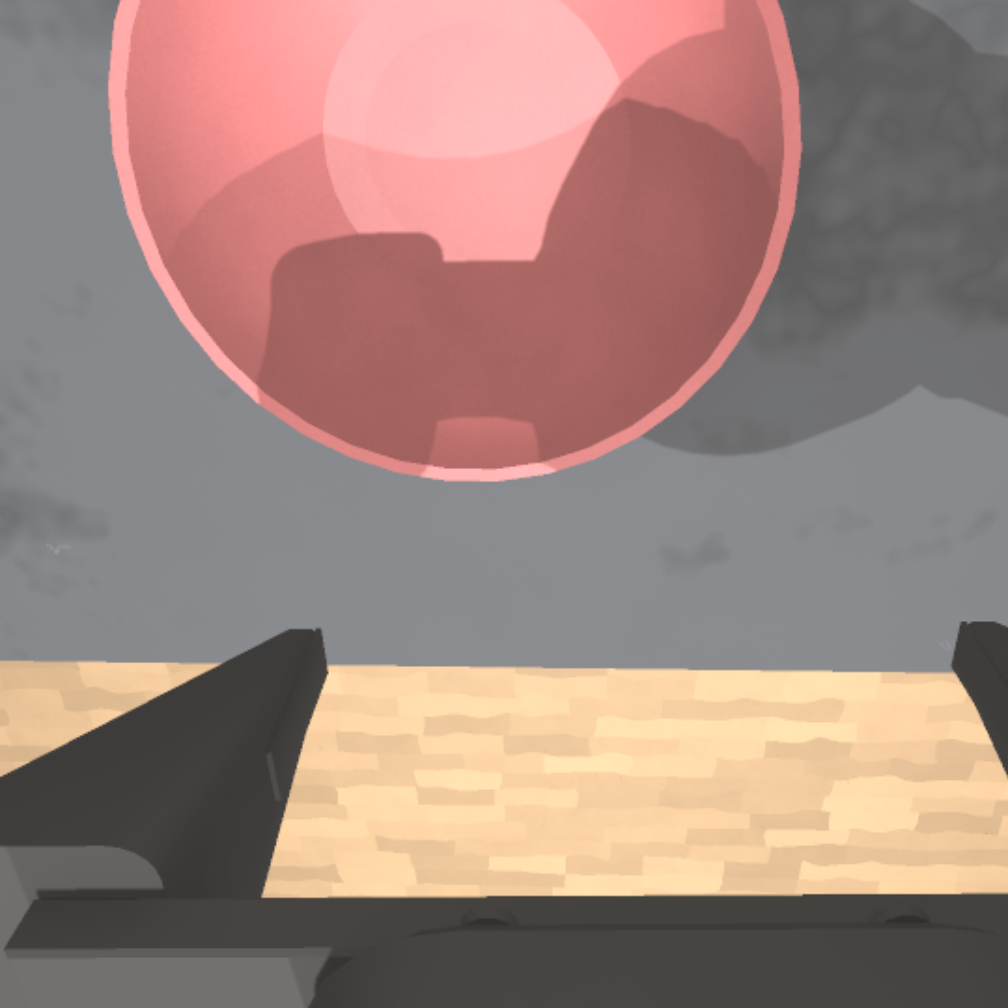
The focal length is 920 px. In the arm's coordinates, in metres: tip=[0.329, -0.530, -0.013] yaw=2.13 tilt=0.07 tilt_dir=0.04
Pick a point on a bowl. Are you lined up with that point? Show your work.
Bowl: pixel (460, 210)
Where the gripper would land: (625, 438)
Gap right in the picture ~ -0.037 m
Gap up in the picture ~ 0.039 m
Picture right, in the arm's axes = (cos(yaw), sin(yaw)) = (cos(2.13), sin(2.13)) = (-0.531, 0.848)
Picture up, in the arm's axes = (-sin(yaw), cos(yaw)) = (-0.848, -0.531)
Move = gap right * picture right + gap up * picture up = -0.037 * (-0.531, 0.848) + 0.039 * (-0.848, -0.531) = (-0.013, -0.052) m
Goal = tip + move = (0.329, -0.530) + (-0.013, -0.052) = (0.316, -0.582) m
Distance to move = sqrt((-0.013)**2 + (-0.052)**2) = 0.054 m
Lined up (within 0.02 m)? 0.054 >= 0.02, so no
